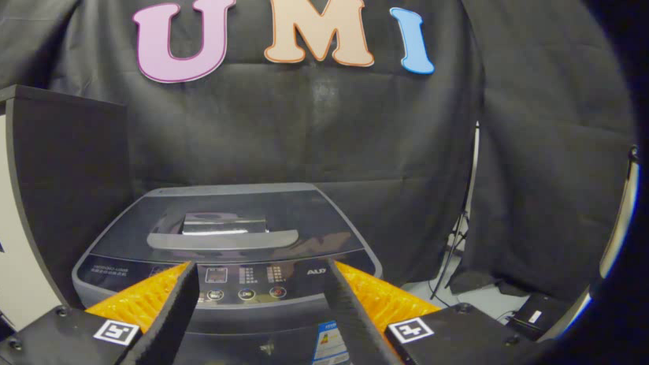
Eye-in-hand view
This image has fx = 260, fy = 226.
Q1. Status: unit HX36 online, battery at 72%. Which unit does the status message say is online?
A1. Unit HX36

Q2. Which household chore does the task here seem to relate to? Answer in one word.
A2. Laundry

Q3. Which is at a greater distance from the camera, the surface at (x=395, y=202) or the stand pole at (x=470, y=205)?
A3. stand pole at (x=470, y=205)

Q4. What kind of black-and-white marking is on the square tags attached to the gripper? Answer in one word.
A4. Fiducial

Q5. Would you say the grey top-loading washing machine at (x=230, y=251) or the control panel at (x=246, y=279) is farther from the camera?
A5. grey top-loading washing machine

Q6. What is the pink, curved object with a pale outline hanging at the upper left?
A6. It is a decorative letter U.

Q7. Which of the surface at (x=67, y=167) and the surface at (x=453, y=248) is the camera farther from?
A7. surface at (x=453, y=248)

Q8. Is it the surface at (x=214, y=252) or the surface at (x=454, y=68) that's farther from the camera?
A8. surface at (x=454, y=68)

